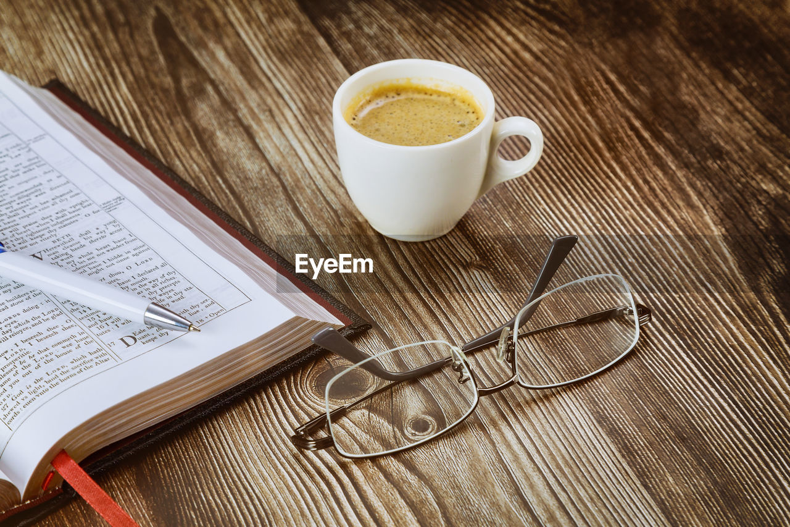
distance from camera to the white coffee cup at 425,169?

34.8 cm

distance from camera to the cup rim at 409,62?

38.1 cm

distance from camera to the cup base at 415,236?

38.7 cm

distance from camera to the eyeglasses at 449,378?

33.3 cm

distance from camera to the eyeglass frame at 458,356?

33.3 cm

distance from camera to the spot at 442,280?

37.6 cm

